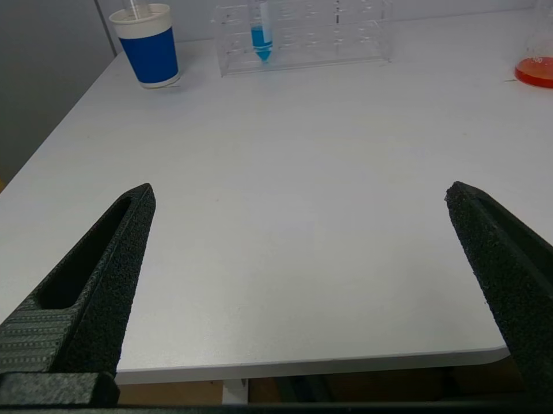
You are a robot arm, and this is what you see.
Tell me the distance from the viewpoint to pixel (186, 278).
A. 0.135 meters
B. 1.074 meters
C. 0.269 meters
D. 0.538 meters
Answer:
C
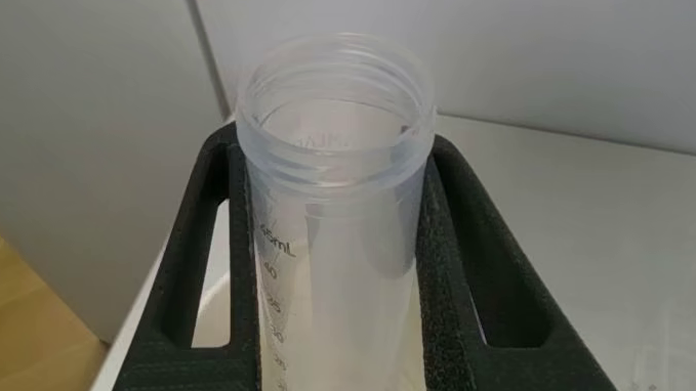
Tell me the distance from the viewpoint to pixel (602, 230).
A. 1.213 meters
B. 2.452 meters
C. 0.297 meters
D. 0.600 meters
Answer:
C
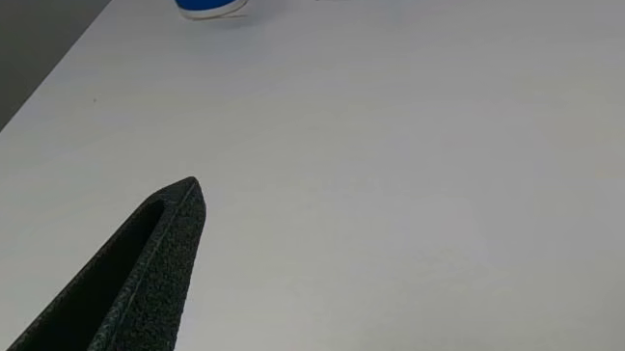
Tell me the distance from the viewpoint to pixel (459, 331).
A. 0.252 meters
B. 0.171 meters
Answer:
A
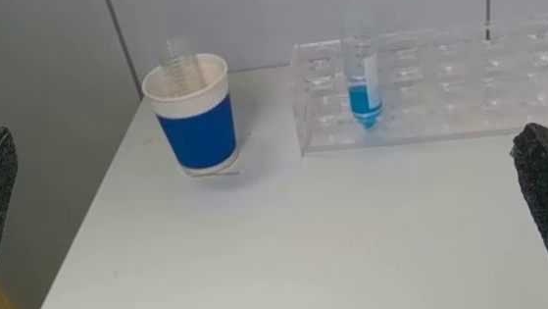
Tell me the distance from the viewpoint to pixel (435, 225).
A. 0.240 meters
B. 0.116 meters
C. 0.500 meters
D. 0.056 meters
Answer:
C
